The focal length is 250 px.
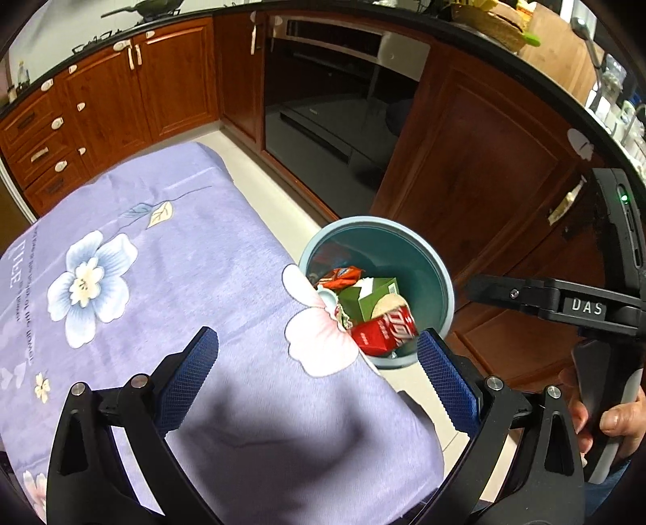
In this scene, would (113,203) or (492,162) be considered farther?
(492,162)

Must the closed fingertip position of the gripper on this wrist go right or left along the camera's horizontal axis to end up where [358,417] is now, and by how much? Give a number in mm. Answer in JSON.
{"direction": "right", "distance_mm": 37}

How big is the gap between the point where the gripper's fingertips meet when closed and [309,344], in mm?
95

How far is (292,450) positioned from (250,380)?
72mm

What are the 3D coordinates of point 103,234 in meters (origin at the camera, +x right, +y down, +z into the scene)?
(-0.293, -0.038, 0.247)

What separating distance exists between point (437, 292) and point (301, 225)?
2.122 ft

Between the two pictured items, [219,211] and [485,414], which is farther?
[219,211]

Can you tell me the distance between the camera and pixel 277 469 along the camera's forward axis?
0.151 meters

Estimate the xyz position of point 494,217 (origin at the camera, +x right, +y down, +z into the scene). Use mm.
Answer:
(346, -87, 388)

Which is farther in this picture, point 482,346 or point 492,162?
point 482,346

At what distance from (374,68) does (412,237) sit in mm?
383

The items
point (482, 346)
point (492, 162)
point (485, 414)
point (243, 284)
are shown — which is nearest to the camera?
point (485, 414)

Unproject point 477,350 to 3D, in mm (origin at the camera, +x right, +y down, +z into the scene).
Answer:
(463, 254, 573)

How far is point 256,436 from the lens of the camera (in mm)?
165

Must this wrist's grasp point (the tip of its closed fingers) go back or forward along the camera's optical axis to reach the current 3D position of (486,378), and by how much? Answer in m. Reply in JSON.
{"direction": "back", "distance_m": 0.066}

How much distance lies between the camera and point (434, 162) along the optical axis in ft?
1.448

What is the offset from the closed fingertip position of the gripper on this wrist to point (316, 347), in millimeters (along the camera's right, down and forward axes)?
(1, 42, 85)

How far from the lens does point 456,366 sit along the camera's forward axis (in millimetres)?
76

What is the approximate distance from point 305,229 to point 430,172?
54.7cm

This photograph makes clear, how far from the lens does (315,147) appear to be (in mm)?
724

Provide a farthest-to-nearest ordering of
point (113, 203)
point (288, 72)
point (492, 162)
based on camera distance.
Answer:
point (288, 72), point (492, 162), point (113, 203)

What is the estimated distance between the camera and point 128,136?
2.884 feet

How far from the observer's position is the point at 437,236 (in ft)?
1.743

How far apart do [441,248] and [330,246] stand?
0.309 meters

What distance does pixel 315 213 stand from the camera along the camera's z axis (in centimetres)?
96.1

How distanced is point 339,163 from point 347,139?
91 mm

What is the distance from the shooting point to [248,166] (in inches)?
43.19
